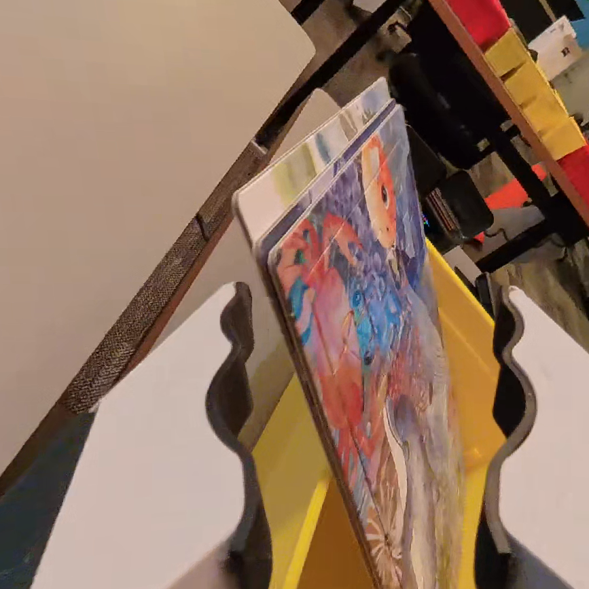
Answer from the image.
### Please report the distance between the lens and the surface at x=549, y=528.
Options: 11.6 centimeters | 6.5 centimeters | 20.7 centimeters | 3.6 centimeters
6.5 centimeters

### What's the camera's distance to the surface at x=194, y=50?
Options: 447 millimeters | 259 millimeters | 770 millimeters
447 millimeters

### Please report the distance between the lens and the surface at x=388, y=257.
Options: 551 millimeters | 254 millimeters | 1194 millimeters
254 millimeters

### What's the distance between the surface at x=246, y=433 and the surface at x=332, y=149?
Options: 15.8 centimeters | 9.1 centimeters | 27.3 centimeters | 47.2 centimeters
15.8 centimeters

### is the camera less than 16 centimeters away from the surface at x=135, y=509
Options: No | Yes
Yes

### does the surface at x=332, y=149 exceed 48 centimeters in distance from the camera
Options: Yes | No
No

